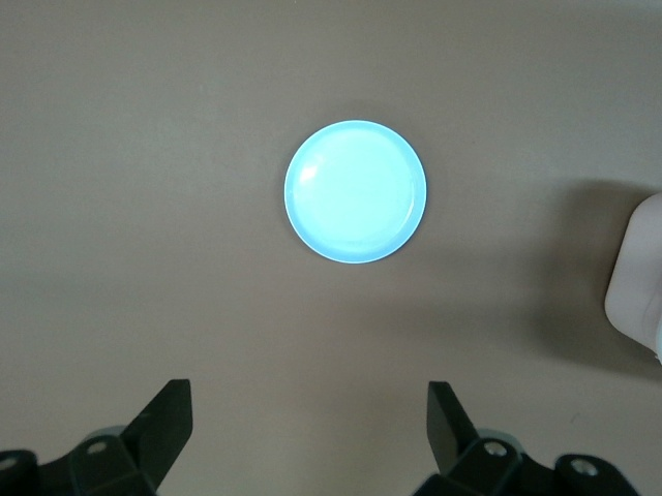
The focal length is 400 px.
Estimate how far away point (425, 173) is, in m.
0.536
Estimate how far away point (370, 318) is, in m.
0.564
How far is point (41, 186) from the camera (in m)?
0.553
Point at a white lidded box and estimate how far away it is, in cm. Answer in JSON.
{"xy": [636, 278], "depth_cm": 48.4}
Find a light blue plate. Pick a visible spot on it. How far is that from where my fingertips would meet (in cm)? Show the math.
Where the fingertips would meet: at (309, 403), depth ≈ 16.4 cm
Light blue plate: at (354, 190), depth ≈ 53.6 cm
Ahead = object depth - fingertip depth = 53.6 - 16.4 = 37.2 cm
Right of the fingertips ≈ 3.7 cm
Down from the fingertips ≈ -14.5 cm
Straight-line distance = √(ahead² + right² + down²) = √(37.2² + 3.7² + (-14.5)²) = 40.1 cm
